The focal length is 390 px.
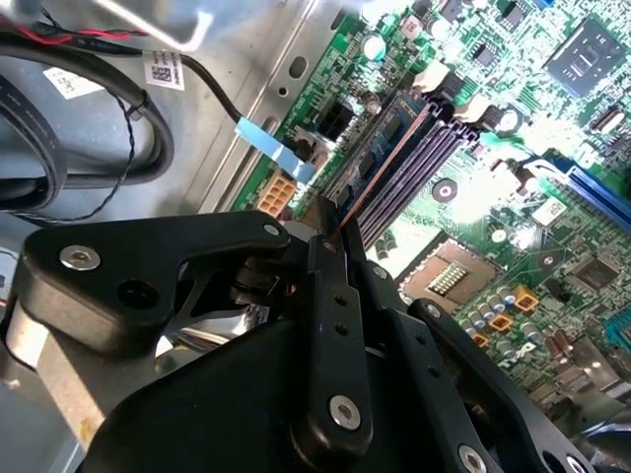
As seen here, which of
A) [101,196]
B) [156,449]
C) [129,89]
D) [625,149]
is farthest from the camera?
[101,196]

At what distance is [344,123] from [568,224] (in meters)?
0.128

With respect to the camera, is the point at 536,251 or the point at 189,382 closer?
the point at 189,382

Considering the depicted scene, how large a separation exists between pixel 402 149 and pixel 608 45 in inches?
3.39

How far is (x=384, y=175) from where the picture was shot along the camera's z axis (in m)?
0.172

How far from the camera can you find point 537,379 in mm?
262

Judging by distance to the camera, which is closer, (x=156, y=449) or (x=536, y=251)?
(x=156, y=449)

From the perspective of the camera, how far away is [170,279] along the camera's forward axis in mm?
75

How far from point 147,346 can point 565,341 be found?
0.244m

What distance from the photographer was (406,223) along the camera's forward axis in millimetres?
193

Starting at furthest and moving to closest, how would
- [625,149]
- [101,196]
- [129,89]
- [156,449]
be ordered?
1. [101,196]
2. [625,149]
3. [129,89]
4. [156,449]

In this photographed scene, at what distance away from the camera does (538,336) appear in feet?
0.746

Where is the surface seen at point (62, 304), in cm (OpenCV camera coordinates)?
(-4.1, 1.1, 6.2)

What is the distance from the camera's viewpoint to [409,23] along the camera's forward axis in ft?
0.470

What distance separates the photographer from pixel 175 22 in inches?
6.13

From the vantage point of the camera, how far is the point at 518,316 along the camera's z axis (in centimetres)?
22.9

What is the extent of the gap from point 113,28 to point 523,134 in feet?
0.577

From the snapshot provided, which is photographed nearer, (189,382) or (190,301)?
(189,382)

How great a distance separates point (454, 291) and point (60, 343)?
19.2 centimetres

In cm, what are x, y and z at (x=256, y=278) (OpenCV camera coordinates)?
(-1.6, 1.2, 10.9)

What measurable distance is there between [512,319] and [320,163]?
0.486 ft

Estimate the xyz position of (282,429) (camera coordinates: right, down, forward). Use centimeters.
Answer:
(-0.5, 3.1, 6.3)

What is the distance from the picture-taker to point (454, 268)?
0.207m
